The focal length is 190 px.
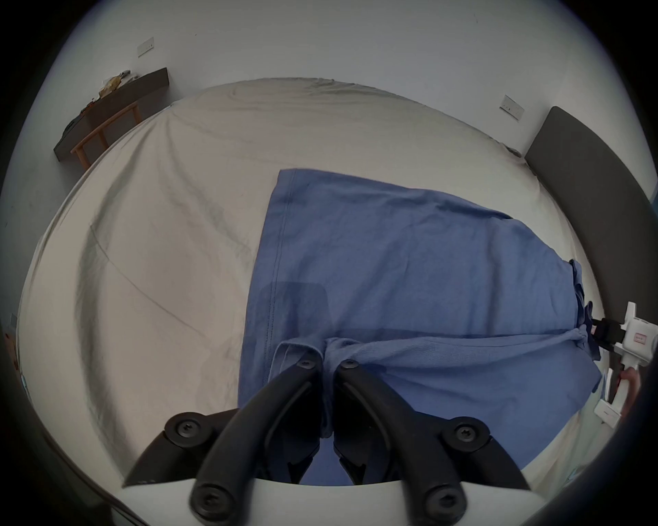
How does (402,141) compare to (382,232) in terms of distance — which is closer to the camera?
(382,232)

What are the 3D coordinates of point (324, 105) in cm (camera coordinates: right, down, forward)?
(-1.4, -41.1, 39.8)

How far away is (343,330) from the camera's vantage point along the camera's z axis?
0.142 m

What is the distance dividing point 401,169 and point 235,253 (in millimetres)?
250

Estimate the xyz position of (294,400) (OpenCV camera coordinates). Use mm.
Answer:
(-14, 57, 67)

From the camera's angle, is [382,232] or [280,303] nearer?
[280,303]

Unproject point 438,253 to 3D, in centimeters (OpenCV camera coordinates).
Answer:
(11.6, -1.2, 18.7)

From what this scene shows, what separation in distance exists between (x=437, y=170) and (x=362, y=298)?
0.274 meters

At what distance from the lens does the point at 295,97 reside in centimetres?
43.5

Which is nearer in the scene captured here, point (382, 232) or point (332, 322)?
point (332, 322)

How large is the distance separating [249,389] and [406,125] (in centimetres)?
58.0

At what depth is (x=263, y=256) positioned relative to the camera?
15.5 cm

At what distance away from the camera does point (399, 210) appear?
8.17 inches

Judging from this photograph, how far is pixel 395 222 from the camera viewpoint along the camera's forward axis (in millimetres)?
198

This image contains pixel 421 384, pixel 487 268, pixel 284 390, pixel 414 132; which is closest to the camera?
pixel 284 390

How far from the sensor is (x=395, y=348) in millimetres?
122

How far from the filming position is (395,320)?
0.492ft

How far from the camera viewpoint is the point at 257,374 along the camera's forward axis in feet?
0.367

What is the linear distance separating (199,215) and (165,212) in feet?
0.179

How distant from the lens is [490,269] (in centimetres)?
18.6

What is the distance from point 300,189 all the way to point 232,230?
0.089 metres

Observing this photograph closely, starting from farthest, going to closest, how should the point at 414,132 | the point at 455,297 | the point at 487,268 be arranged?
the point at 414,132
the point at 487,268
the point at 455,297

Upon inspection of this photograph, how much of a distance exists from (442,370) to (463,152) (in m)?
0.511
